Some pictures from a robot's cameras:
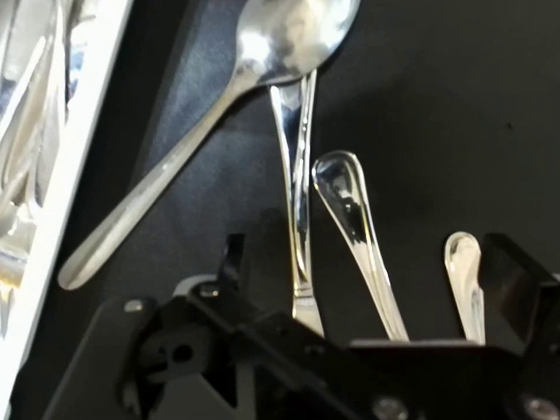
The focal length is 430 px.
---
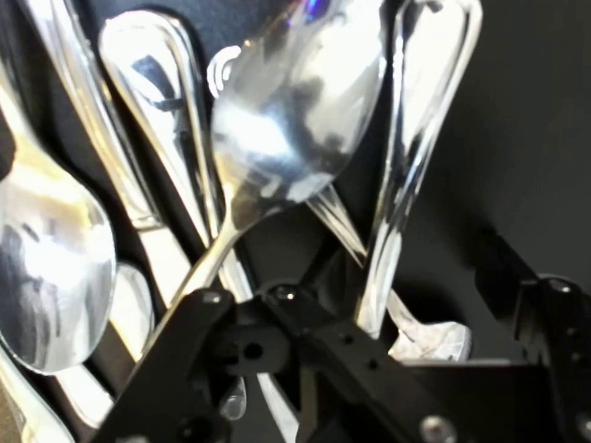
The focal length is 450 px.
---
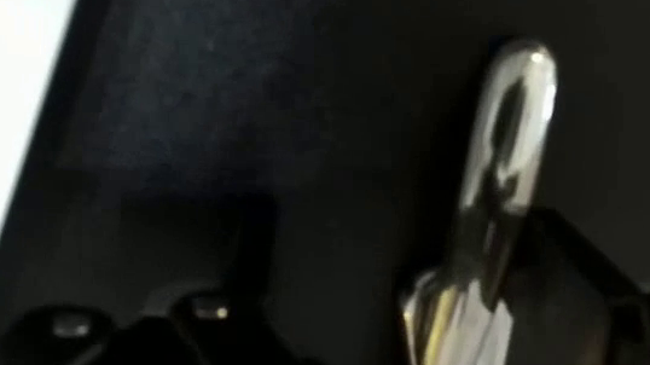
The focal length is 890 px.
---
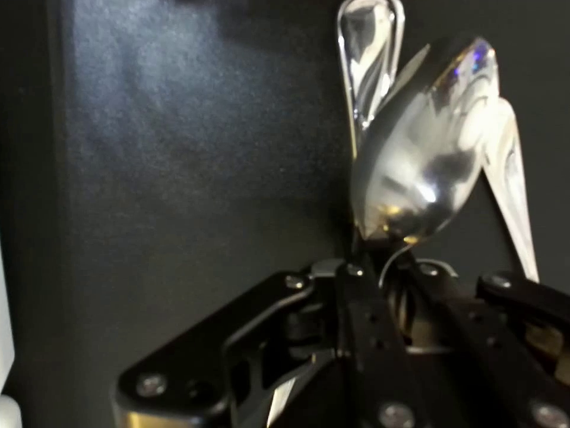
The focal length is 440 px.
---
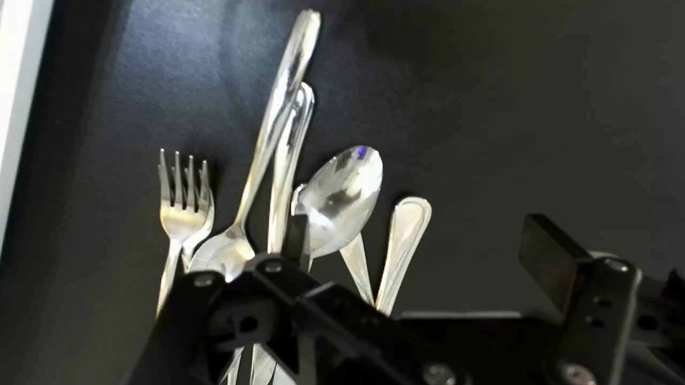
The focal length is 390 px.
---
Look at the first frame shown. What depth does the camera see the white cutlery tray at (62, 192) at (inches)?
6.5 inches
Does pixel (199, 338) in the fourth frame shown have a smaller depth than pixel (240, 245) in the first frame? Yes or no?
yes
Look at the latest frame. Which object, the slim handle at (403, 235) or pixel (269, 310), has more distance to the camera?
the slim handle at (403, 235)
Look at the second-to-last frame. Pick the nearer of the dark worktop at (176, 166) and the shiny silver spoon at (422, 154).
the shiny silver spoon
